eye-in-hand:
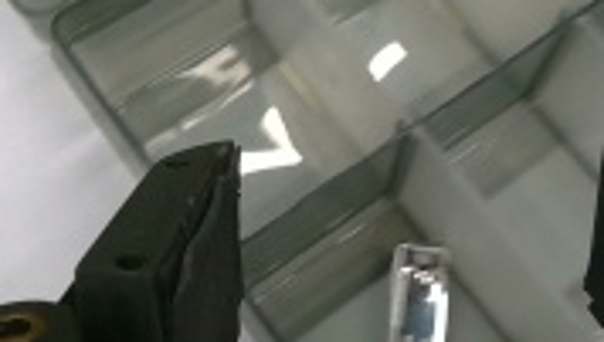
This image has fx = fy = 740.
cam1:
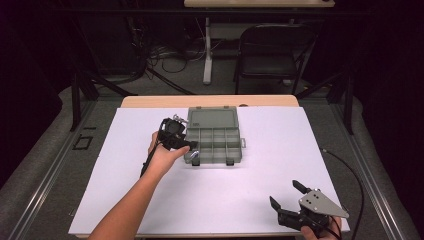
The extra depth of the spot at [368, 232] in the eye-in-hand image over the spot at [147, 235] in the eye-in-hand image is 4.0 inches.
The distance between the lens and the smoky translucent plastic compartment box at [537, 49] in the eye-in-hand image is 6.4 inches.
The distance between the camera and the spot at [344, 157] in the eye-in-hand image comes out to 7.5 inches.
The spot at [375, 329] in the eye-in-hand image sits 6.9 inches from the camera.
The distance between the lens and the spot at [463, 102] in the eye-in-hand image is 6.3 inches.
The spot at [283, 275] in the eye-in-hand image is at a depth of 7.1 inches.
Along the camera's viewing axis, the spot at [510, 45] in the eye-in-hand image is 7.5 inches out.
